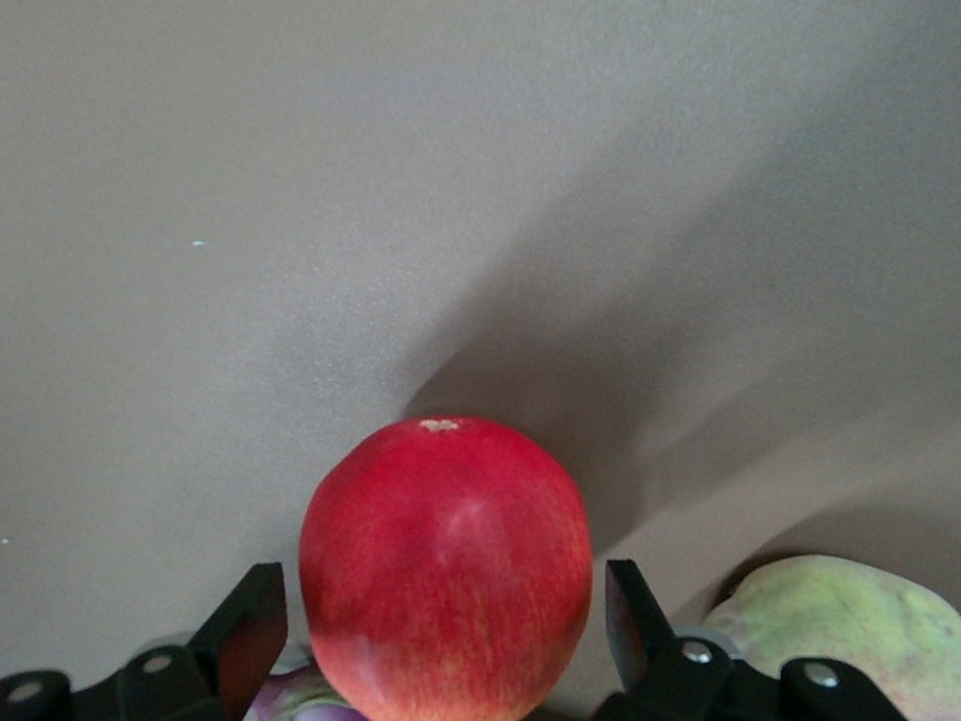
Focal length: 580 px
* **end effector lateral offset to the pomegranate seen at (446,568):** Right 3 mm
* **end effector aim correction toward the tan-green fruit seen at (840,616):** Right 104 mm / down 5 mm
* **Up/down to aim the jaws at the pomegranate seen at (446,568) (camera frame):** Up
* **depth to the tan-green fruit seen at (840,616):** 151 mm
